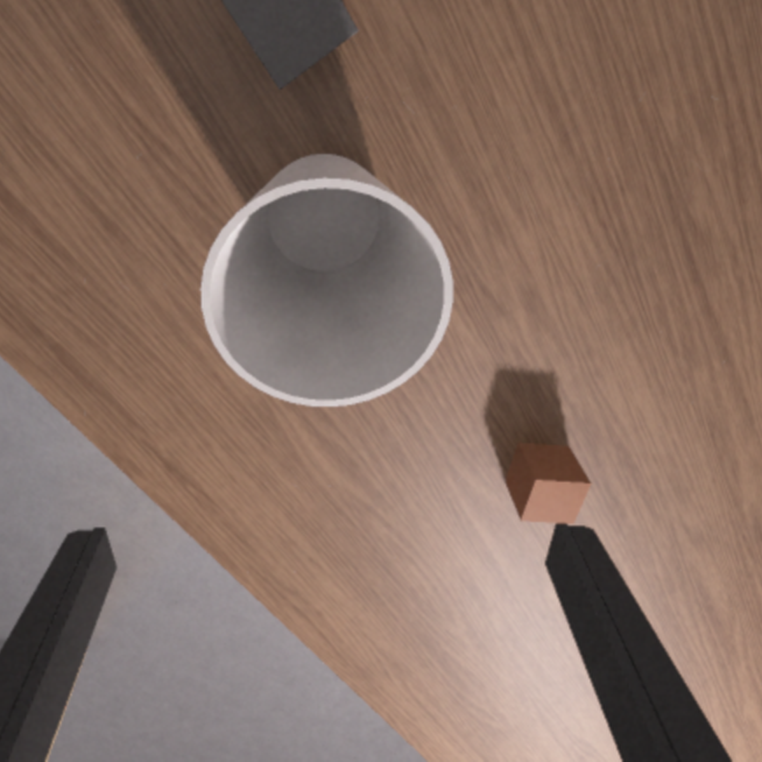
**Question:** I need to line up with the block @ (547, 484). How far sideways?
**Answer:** Right 129 mm.

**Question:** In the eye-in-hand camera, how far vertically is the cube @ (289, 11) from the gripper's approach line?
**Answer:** Up 86 mm.

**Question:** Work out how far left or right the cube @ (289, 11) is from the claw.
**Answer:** Left 14 mm.

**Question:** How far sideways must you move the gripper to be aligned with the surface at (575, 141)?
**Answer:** Right 118 mm.

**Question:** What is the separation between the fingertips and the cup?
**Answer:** Approximately 189 mm.

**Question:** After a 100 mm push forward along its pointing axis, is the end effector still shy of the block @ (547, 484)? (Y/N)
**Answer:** Y.

